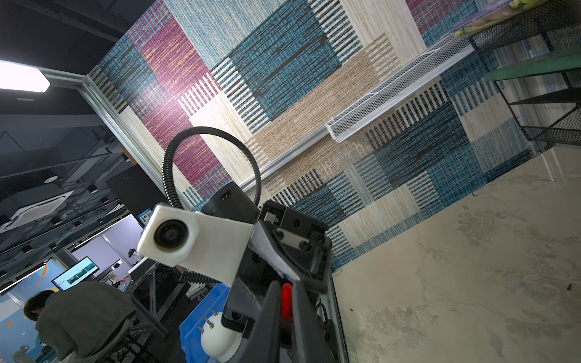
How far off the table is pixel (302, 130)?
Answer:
0.420 m
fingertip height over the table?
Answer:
0.400 m
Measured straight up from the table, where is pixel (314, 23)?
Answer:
0.622 m
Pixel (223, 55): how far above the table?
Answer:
0.715 m
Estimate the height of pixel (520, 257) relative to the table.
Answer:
0.000 m
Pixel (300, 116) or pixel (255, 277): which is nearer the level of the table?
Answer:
pixel (255, 277)
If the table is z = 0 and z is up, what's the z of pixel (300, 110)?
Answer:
0.471 m
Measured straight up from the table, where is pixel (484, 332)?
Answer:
0.000 m
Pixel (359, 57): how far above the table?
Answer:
0.481 m
